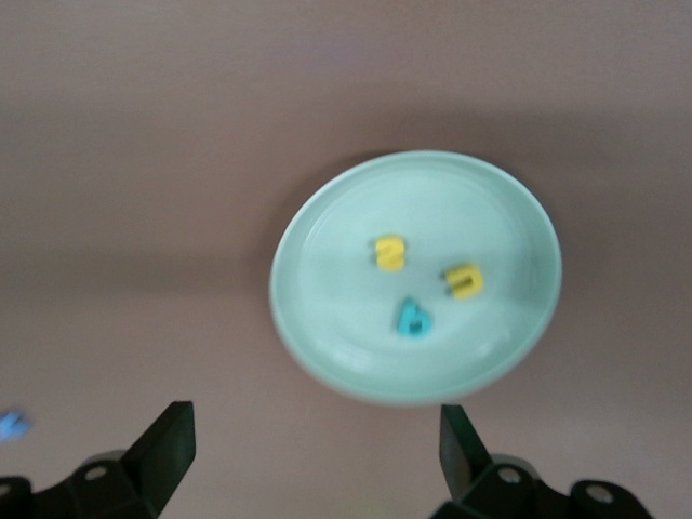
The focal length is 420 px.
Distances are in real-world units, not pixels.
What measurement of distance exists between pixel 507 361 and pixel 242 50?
0.927ft

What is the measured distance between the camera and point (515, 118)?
0.261m

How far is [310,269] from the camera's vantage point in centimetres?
29.8

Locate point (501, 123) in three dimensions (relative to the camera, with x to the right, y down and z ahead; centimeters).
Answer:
(9.6, -8.7, 26.3)

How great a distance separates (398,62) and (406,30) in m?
0.017

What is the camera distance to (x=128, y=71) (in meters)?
0.253

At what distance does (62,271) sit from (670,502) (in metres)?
0.607

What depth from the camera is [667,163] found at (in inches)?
10.71

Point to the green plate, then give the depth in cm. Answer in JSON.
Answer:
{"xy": [324, 281], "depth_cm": 30.5}

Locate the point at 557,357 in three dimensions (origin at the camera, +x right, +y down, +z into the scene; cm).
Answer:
(17.3, 8.0, 34.5)

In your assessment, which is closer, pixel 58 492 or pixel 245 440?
pixel 58 492

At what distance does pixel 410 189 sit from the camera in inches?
10.62

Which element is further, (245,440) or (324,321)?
(245,440)

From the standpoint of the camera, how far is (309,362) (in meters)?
0.322

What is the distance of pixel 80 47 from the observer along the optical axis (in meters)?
0.247

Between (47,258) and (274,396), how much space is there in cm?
21.0

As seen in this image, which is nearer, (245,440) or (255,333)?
(255,333)

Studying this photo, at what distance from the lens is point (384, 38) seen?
0.795ft
